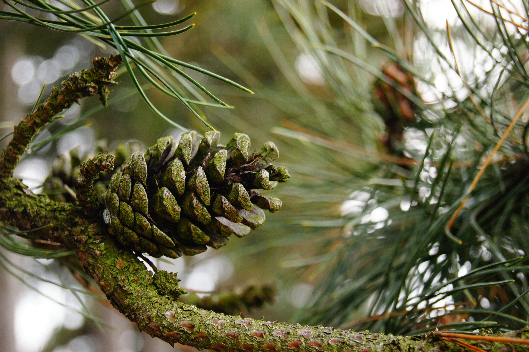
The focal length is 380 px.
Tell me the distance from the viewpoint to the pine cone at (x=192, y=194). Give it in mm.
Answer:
~116 mm.
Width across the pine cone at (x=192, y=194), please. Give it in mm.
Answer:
~37 mm.
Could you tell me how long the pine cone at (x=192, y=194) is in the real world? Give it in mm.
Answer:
~58 mm.
